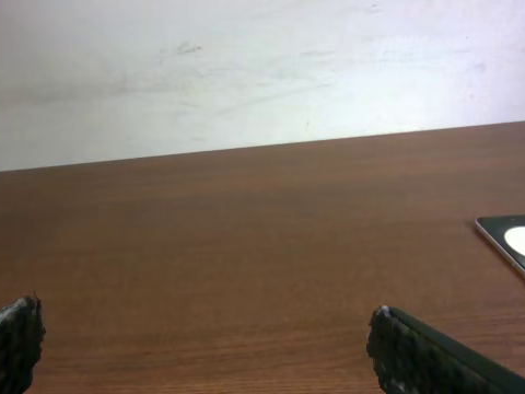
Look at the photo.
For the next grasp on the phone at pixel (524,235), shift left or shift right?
Right.
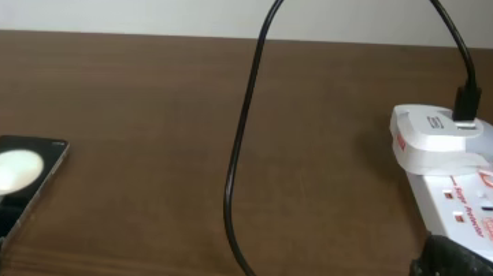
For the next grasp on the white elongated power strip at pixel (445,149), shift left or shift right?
Right.
